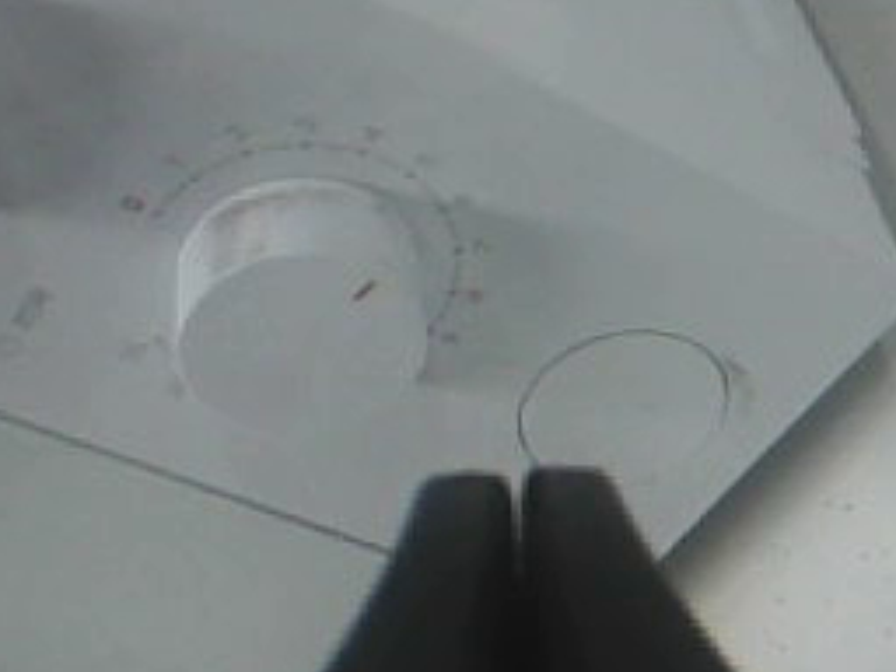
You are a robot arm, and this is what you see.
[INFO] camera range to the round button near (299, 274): 24 cm
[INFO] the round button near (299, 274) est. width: 3 cm
